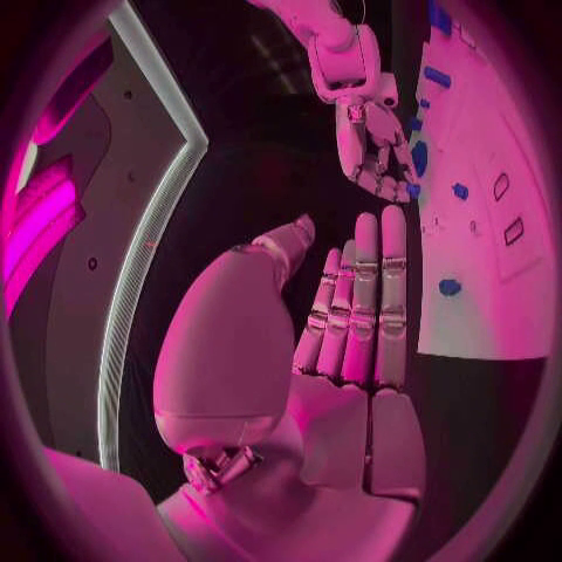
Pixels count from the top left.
[request] does the spot at <219, 216> sit further than 50 centimeters away from the lens
[reply] Yes
[request] the camera and the spot at <199, 170> less than 310 centimeters apart?
[reply] Yes
[request] Which is nearer to the camera, would you say: the spot at <220, 152> or the spot at <265, 103>?
[reply] The spot at <265, 103>, by the look of it.
[request] Are the camera and the spot at <247, 146> separated by more than 200 centimeters?
[reply] No
